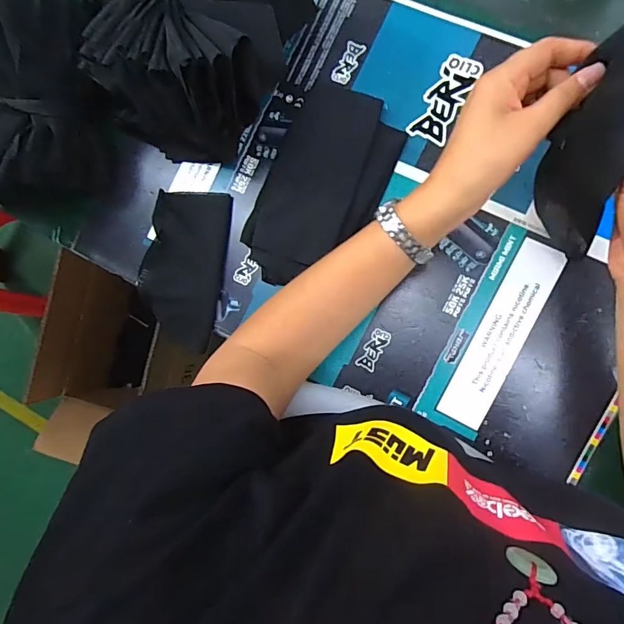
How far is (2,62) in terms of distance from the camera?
36.7 centimetres

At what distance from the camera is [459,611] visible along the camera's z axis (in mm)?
165

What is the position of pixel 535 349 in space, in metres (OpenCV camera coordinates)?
(0.205, 0.035, 0.394)

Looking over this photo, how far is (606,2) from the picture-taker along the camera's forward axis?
0.40 metres

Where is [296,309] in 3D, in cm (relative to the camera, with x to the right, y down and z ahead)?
(-1.2, -0.2, 34.5)

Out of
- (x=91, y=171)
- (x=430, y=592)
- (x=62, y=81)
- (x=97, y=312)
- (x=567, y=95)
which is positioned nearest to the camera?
(x=430, y=592)

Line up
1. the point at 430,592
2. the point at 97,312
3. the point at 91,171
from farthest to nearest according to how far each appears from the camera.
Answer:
the point at 97,312 → the point at 91,171 → the point at 430,592

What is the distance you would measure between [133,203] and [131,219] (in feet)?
0.06

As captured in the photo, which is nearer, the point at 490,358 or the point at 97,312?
the point at 490,358

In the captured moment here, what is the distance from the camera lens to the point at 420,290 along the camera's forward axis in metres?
0.42

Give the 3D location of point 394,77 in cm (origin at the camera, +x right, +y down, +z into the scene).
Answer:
(8.1, -23.0, 42.1)

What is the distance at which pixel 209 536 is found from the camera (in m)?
0.18

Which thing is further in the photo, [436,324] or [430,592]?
[436,324]

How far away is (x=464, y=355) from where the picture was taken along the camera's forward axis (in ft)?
1.32

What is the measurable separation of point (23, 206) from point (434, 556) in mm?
483

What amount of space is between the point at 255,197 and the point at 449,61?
22.8 cm

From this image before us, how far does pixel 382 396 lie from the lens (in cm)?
41.2

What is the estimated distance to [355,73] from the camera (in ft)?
1.39

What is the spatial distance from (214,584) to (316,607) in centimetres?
4.0

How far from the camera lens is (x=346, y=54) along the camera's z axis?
1.400ft

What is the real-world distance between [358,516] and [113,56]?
14.28 inches
